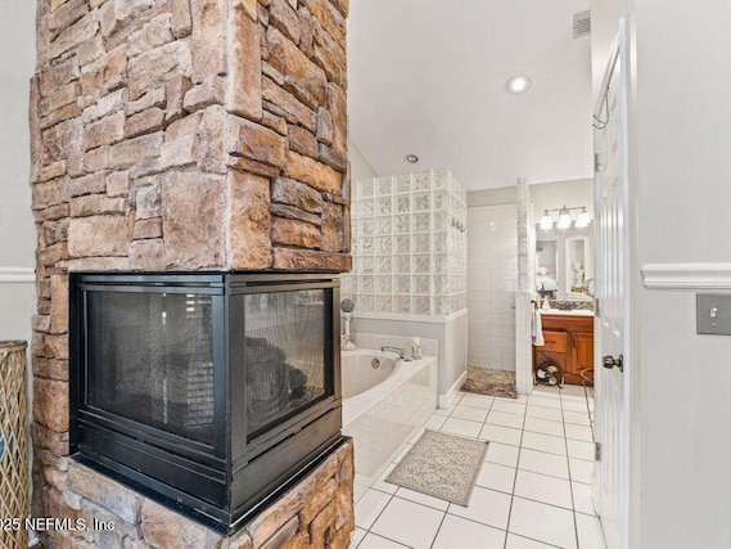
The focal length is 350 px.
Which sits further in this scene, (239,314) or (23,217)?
(23,217)

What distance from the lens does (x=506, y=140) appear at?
3408 millimetres

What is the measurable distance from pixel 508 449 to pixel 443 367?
3.00ft

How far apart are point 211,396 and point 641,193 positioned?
1.38 meters

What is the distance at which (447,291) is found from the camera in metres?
3.36

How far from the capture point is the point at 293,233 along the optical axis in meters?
1.13

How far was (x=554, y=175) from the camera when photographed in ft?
12.5

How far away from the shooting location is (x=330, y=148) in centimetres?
134

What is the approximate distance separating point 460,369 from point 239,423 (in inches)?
127

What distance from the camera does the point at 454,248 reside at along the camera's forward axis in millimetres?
3608

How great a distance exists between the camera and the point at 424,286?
3379 mm

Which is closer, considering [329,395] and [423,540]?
[329,395]

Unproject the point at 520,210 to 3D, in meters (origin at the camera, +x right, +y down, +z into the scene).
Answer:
(1.70, -0.70, 3.76)

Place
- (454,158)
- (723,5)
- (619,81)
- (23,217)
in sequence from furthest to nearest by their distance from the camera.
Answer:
(454,158), (23,217), (619,81), (723,5)

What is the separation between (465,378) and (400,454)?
1.77 meters

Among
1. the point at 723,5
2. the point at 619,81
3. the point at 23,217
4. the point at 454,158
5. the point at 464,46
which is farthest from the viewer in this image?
the point at 454,158

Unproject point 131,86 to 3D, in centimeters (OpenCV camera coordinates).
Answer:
(-74, -60, 116)

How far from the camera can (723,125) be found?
3.05ft

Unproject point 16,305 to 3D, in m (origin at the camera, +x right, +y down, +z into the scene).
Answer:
(-1.41, 0.13, 1.50)

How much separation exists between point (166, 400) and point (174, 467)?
20cm

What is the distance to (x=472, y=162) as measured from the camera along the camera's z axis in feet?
12.4

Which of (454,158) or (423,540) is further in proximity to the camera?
(454,158)

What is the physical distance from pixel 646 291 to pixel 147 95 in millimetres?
1612
